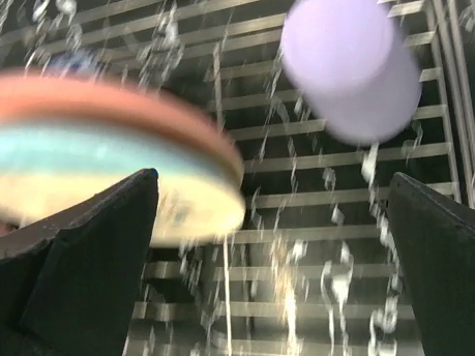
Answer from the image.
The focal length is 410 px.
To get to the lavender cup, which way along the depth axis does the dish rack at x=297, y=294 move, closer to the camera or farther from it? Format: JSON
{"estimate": "closer"}
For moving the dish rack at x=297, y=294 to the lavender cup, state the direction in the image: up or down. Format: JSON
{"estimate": "up"}
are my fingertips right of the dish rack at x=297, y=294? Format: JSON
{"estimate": false}
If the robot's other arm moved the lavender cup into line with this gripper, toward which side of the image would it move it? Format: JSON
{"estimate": "left"}
